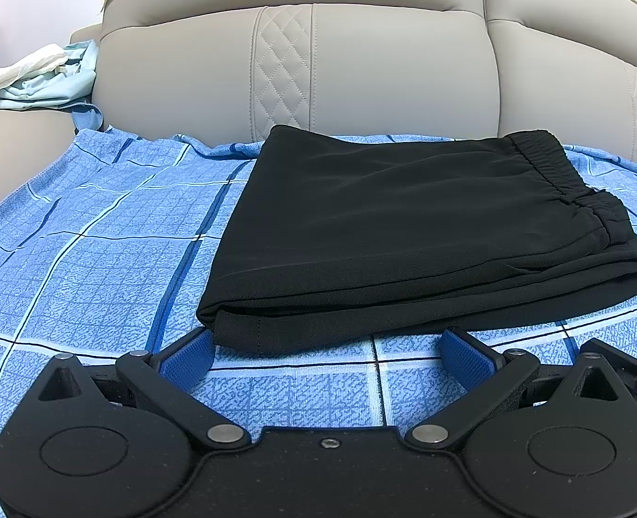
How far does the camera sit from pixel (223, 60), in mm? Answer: Maybe 428 mm.
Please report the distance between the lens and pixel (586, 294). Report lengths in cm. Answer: About 15.2 cm.
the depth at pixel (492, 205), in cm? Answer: Around 21.0 cm.
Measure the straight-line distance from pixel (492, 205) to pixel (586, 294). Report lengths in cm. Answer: About 8.8 cm.
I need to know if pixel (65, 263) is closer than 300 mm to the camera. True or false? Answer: True
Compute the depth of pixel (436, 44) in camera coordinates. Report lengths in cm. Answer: Roughly 42.3 cm from the viewpoint.
